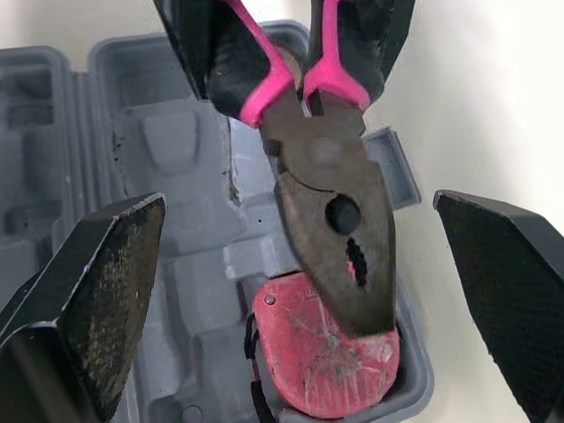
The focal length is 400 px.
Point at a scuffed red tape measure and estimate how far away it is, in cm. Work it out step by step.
Location: (330, 375)
Edges: (254, 313), (385, 393)
Span in the image = sqrt((385 - 254)**2 + (393 - 313)**2) = 153 px
Physical span ~ 6.1 cm
Depth = focal length * physical span / span in the image = 400 * 6.1 / 153 = 15.9 cm
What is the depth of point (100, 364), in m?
0.064
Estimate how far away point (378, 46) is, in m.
0.109
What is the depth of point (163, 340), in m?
0.157
